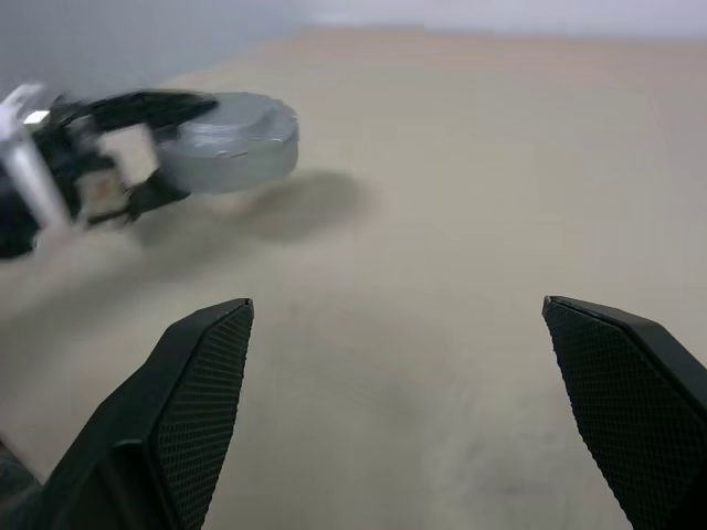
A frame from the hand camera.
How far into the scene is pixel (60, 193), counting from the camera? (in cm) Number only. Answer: 23.2
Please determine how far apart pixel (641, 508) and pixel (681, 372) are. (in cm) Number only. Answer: 2.3
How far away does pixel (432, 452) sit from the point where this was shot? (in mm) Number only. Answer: 178
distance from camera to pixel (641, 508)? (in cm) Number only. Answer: 6.9
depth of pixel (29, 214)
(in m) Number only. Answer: 0.227
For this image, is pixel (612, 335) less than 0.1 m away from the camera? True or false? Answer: true
